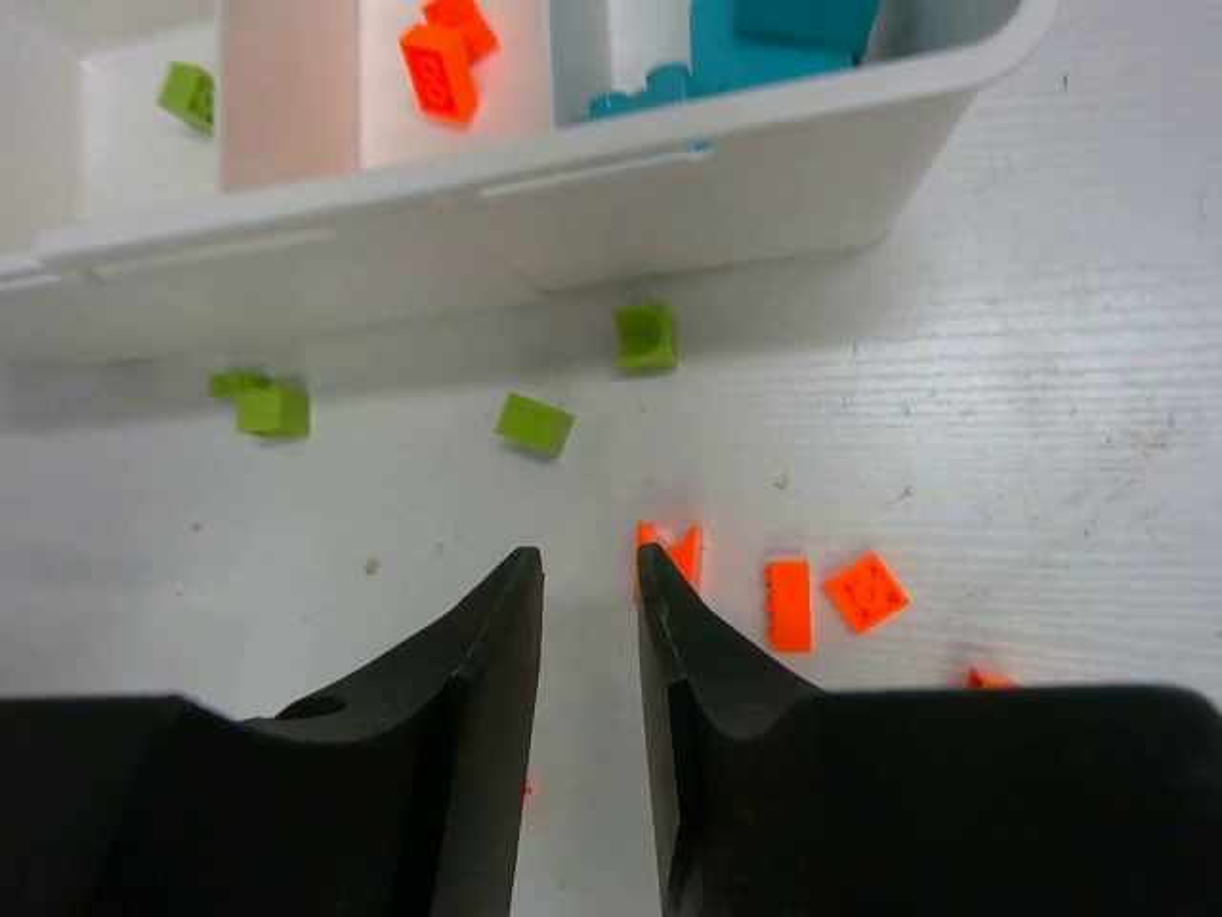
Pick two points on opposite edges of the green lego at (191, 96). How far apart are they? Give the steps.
True size ≈ 1.8 cm
Endpoints: (183, 121), (201, 68)
Size in the image = √((201 - 183)² + (121 - 68)²) = 56 px
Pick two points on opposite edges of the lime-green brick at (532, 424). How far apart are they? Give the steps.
True size ≈ 2.0 cm
Endpoints: (503, 413), (568, 437)
Size in the image = √((568 - 503)² + (437 - 413)²) = 69 px
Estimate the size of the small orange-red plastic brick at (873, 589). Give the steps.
True size ≈ 1.6 cm
Endpoints: (841, 611), (892, 577)
Size in the image = √((892 - 841)² + (611 - 577)²) = 61 px
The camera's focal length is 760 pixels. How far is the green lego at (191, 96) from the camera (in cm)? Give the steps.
Depth = focal length · true size / size in the image = 760 · 1.8 / 56 = 24.4 cm
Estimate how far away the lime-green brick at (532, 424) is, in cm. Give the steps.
Depth = focal length · true size / size in the image = 760 · 2.0 / 69 = 22.0 cm
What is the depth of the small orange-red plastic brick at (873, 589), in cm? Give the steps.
Depth = focal length · true size / size in the image = 760 · 1.6 / 61 = 19.9 cm
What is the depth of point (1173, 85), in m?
0.191
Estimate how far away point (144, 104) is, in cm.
27.8
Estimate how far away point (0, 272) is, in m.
0.167
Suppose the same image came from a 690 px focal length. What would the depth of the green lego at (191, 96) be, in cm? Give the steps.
Depth = focal length · true size / size in the image = 690 · 1.8 / 56 = 22.2 cm
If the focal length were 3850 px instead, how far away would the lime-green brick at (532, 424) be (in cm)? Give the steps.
Depth = focal length · true size / size in the image = 3850 · 2.0 / 69 = 111.6 cm
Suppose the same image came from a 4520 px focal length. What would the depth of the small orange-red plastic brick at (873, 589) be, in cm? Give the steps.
Depth = focal length · true size / size in the image = 4520 · 1.6 / 61 = 118.6 cm
